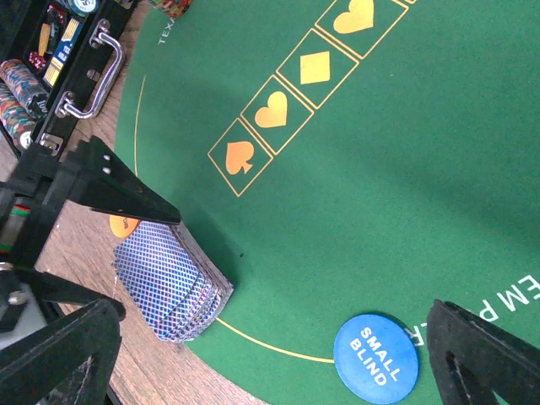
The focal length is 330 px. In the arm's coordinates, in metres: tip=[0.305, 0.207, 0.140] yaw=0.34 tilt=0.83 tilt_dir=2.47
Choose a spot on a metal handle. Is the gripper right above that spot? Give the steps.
Metal handle: at (99, 37)
Going straight down, the gripper lands at: (376, 300)
Gap right in the picture: about -0.288 m
Gap up in the picture: about 0.287 m
Picture right, in the arm's axes = (cos(yaw), sin(yaw)) = (cos(0.34), sin(0.34)) = (0.943, 0.333)
Picture up, in the arm's axes = (-sin(yaw), cos(yaw)) = (-0.333, 0.943)
Move = gap right * picture right + gap up * picture up = -0.288 * (0.943, 0.333) + 0.287 * (-0.333, 0.943) = (-0.367, 0.175) m
Goal = tip + move = (0.305, 0.207) + (-0.367, 0.175) = (-0.062, 0.382) m
Length of the move = sqrt((-0.367)^2 + 0.175^2) = 0.407 m
Lined up (within 0.02 m)? 0.407 >= 0.02, so no
